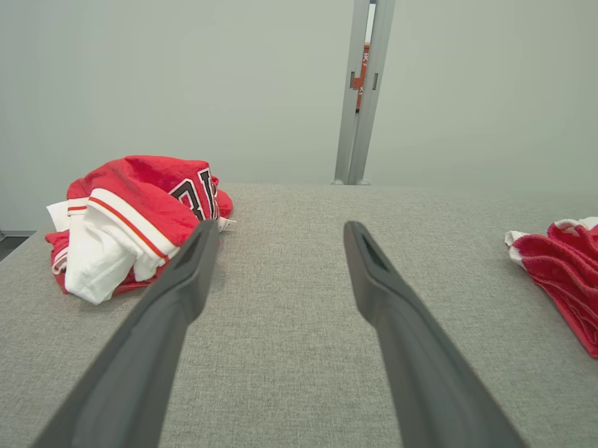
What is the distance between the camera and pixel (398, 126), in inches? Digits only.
29
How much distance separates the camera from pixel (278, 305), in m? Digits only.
0.25
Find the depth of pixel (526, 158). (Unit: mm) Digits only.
818
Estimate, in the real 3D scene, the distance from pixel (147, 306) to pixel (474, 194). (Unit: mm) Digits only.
502
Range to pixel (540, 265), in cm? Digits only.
29
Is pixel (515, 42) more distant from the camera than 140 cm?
no
